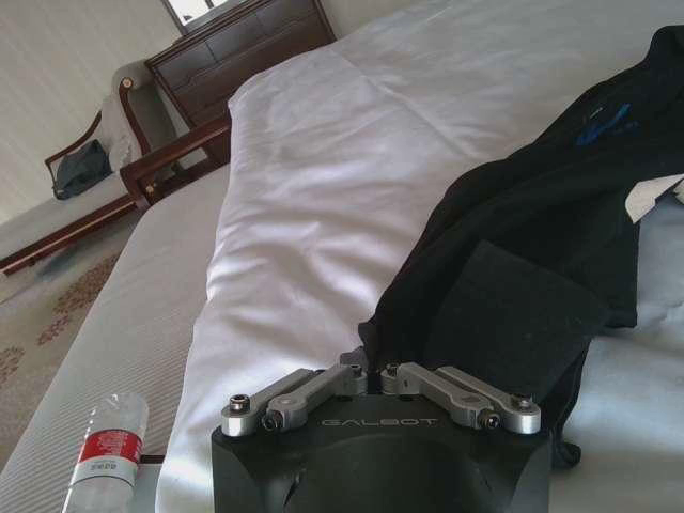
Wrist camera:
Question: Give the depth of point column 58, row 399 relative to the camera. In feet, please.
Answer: 2.4 ft

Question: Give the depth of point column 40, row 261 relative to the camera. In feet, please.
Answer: 11.2 ft

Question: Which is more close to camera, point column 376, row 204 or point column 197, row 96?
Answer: point column 376, row 204

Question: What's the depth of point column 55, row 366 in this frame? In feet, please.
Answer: 6.1 ft

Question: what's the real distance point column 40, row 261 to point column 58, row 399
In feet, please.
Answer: 10.9 ft

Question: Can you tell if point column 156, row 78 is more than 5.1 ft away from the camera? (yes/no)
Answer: yes

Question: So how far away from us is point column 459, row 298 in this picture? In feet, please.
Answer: 0.7 ft

